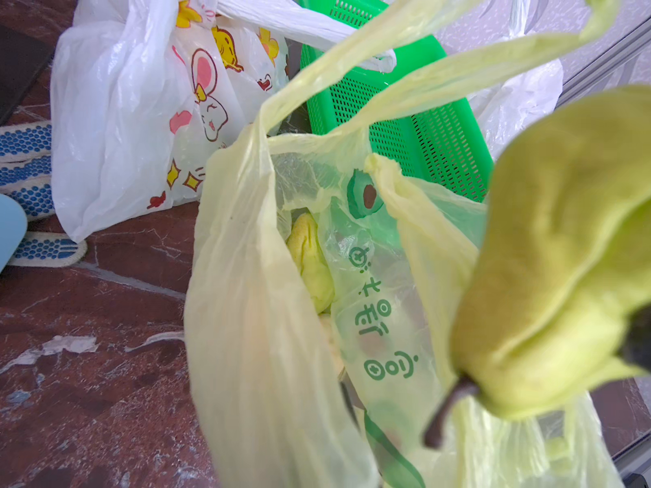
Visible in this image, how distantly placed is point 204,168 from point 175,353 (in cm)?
15.5

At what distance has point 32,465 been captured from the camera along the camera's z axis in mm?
182

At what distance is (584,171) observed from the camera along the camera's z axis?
61mm

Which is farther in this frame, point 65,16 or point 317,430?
point 65,16

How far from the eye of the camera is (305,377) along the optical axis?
0.227ft

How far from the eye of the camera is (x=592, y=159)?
6.1 cm

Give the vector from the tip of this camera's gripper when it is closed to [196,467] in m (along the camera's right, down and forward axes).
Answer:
(-0.102, 0.114, 0.120)

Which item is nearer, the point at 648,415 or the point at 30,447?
the point at 30,447

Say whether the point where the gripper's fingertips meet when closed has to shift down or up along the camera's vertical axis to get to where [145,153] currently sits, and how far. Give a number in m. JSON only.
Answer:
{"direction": "up", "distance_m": 0.110}

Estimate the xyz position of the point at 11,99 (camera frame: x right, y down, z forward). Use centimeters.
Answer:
(-27.9, -12.0, 24.6)

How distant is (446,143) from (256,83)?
316mm

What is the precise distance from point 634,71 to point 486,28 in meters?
0.39

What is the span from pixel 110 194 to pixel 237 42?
0.16 meters

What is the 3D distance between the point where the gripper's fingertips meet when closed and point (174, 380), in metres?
0.19

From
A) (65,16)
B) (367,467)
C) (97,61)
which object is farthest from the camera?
(65,16)

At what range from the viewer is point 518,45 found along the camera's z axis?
90mm

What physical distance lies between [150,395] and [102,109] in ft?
0.64

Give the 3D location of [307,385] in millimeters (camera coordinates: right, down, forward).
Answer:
(-4, 33, 68)

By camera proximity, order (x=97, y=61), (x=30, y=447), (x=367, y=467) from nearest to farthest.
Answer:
(x=367, y=467) → (x=97, y=61) → (x=30, y=447)

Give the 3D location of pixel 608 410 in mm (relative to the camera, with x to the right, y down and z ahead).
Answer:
(492, 271, 469)

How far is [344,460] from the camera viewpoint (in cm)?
6.1

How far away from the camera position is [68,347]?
0.21 m

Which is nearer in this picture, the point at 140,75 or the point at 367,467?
the point at 367,467

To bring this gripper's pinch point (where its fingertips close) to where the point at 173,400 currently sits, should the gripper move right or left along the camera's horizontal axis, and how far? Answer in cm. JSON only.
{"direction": "left", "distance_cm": 12.4}

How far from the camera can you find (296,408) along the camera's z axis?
2.59 inches

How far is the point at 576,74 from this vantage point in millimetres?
682

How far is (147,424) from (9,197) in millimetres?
193
